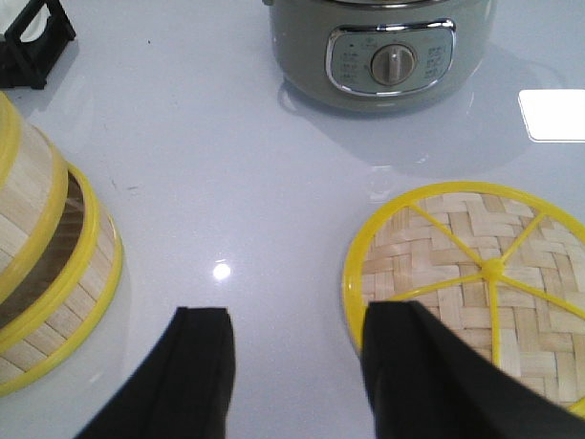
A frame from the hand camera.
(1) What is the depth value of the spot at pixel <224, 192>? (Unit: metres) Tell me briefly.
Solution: I'd estimate 0.482 m.
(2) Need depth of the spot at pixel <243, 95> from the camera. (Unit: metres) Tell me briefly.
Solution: Around 0.571 m.
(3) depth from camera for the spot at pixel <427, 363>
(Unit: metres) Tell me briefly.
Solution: Approximately 0.088 m.
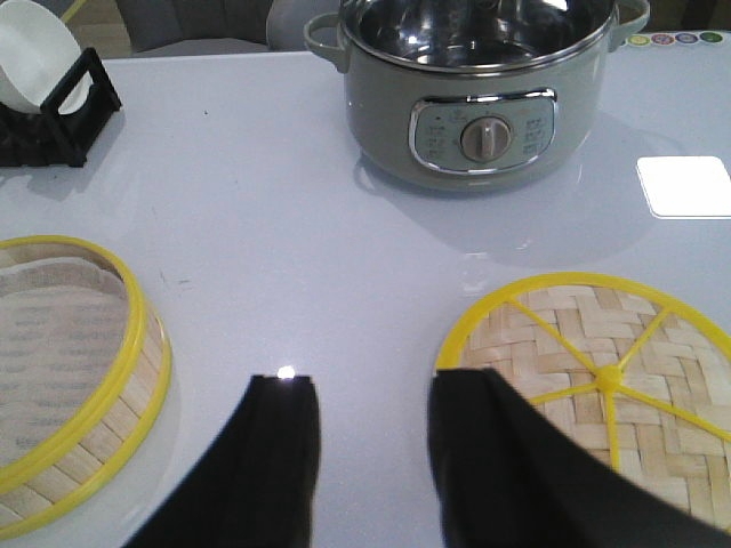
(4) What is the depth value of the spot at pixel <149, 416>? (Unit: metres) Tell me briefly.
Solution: I'd estimate 0.407 m.
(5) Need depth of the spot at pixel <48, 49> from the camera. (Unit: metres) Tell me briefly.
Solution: Around 0.629 m.
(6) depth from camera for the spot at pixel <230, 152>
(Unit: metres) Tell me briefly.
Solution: Approximately 0.625 m.
